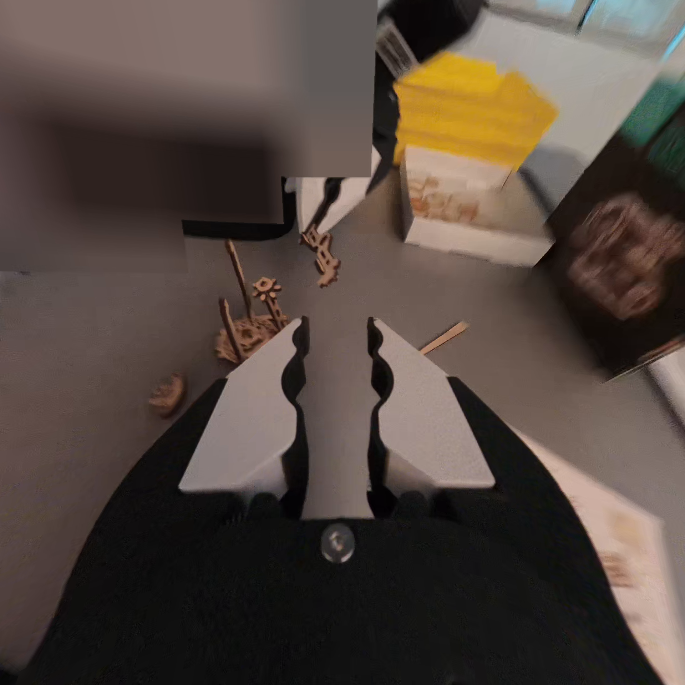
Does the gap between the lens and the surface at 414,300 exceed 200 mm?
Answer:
Yes
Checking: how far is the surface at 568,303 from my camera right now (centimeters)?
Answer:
31.7 cm
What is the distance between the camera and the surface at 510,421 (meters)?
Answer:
0.234 m
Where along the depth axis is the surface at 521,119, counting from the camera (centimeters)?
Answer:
38.8 cm
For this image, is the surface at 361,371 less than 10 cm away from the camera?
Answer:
No
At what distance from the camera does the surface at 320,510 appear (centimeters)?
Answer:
17.8 cm
